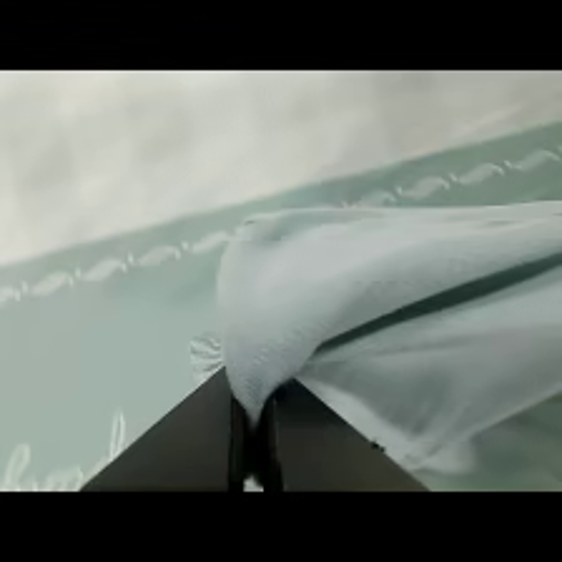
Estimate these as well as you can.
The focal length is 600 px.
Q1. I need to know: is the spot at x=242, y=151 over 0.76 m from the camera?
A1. No

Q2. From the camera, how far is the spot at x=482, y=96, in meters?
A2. 0.374 m

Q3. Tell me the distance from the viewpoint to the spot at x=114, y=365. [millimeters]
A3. 380 mm

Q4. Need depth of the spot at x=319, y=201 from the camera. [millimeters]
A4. 375 mm

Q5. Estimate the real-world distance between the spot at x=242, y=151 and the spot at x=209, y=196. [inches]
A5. 1.4 in

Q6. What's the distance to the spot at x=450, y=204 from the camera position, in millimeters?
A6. 373 mm

